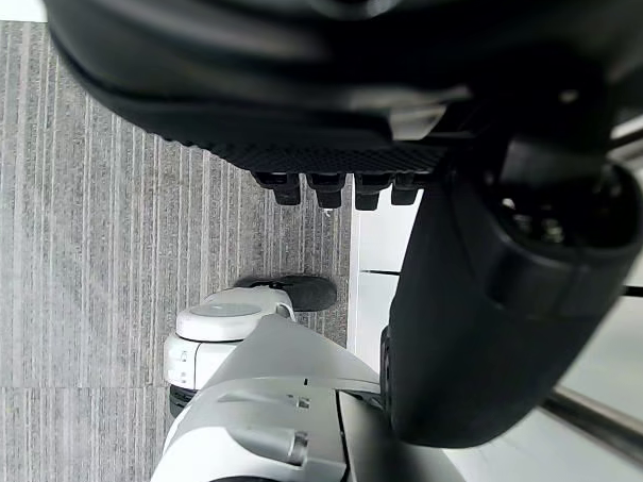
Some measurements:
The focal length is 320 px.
- camera to the grey carpet floor located at (95, 252) distance pls
Roughly is fine.
- ~60 cm
- How much distance lies between point (100, 177) and the grey carpet floor located at (95, 252), point to point? Roughly is fine.
- ~13 cm
- Is point (625, 261) more in the foreground than point (314, 298)? Write 1 for yes and 0 for no.
- 1
